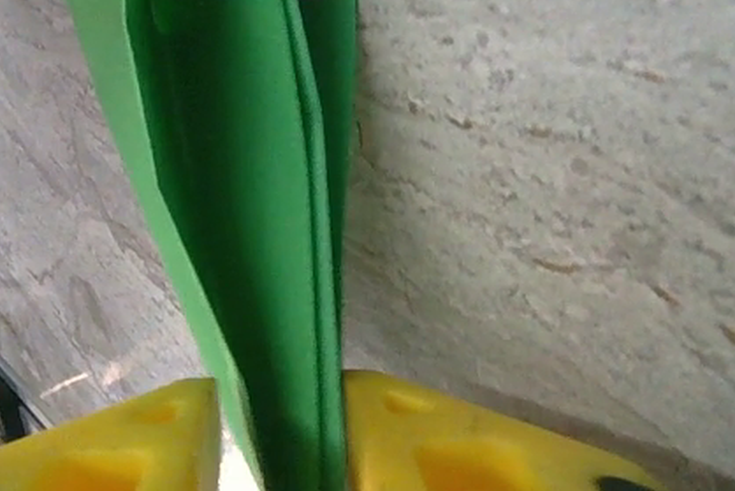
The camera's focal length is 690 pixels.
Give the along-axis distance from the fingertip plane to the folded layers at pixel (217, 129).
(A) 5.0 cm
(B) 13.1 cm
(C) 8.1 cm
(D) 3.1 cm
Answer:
(D)
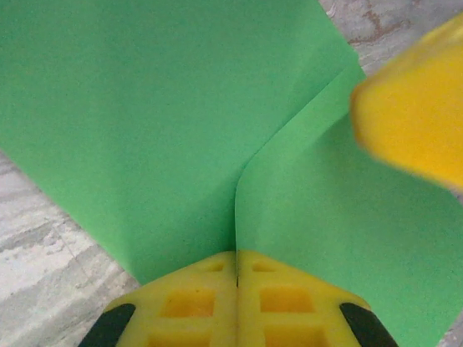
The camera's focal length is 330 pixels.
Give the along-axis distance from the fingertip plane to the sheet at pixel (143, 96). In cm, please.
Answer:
1.4 cm.
